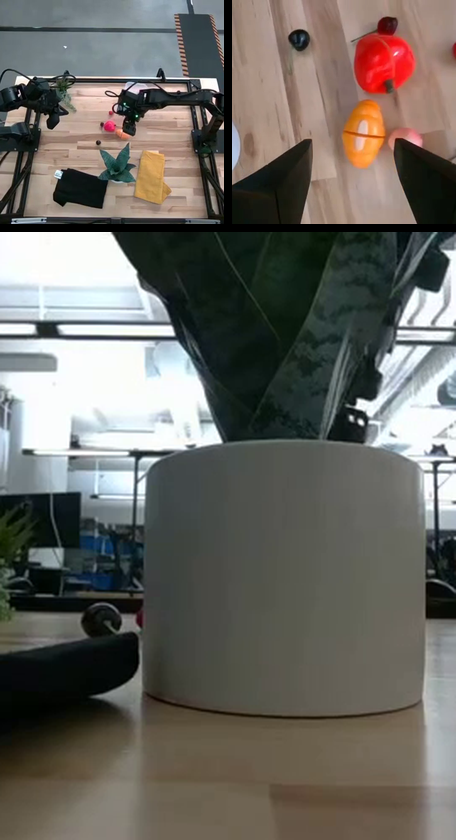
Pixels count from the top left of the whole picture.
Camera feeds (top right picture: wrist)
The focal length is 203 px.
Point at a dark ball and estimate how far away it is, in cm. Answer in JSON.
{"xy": [298, 39], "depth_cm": 23.5}
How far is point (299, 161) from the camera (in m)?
0.079
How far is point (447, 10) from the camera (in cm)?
21.7
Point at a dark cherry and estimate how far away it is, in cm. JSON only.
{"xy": [387, 25], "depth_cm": 21.2}
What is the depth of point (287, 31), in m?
0.259
